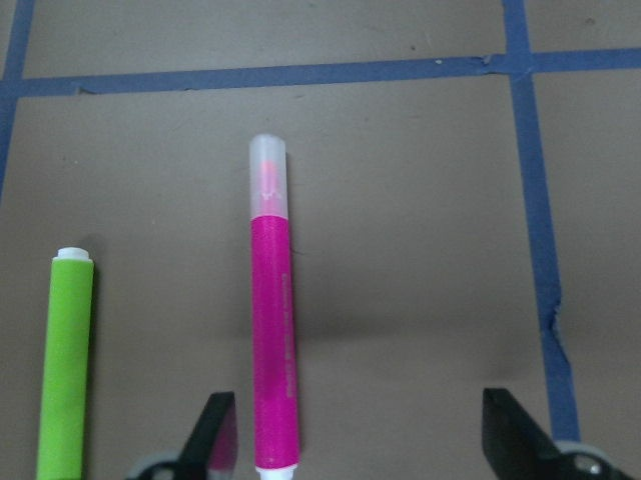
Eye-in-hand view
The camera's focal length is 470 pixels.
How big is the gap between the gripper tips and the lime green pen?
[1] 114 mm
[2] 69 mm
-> [1] 114 mm
